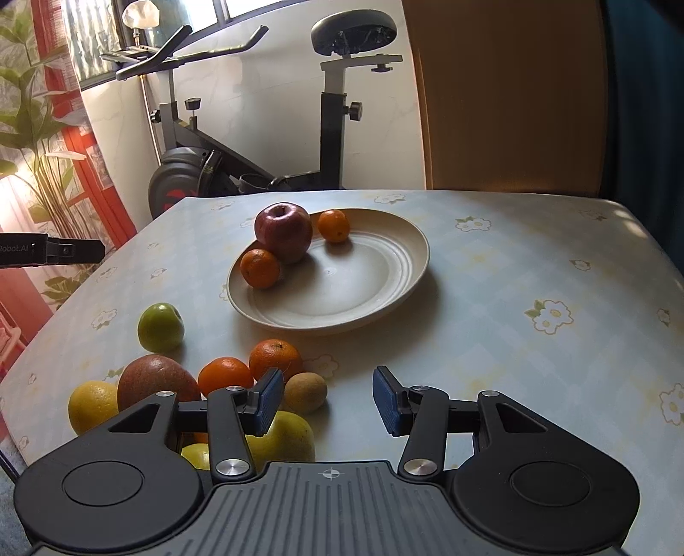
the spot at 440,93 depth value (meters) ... 0.374
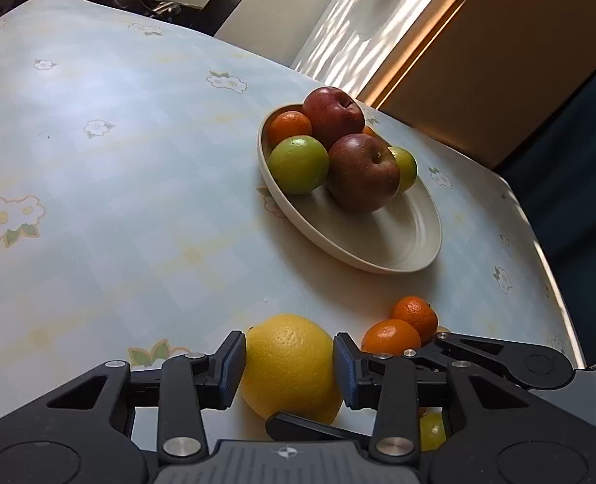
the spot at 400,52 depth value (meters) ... 0.505
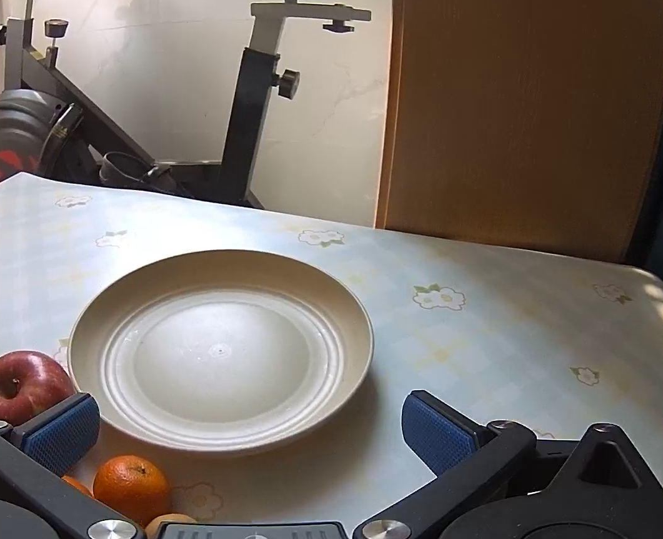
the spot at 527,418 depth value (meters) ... 0.274
